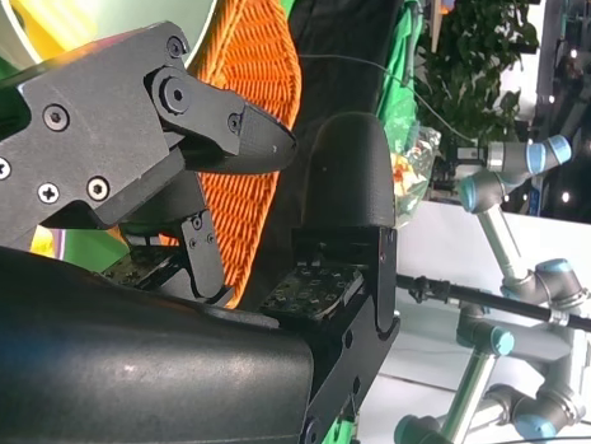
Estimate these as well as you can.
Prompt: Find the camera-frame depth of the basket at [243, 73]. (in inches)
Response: About 21.7 in.

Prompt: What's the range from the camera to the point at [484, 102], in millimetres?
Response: Estimated at 4298 mm.

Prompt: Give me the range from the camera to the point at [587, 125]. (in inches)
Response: Around 204.1 in.

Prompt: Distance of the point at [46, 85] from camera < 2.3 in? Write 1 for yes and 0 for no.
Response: 0

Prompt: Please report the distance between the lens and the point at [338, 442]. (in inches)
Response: Close to 48.9 in.

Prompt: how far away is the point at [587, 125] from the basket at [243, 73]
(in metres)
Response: Approximately 5.731 m.

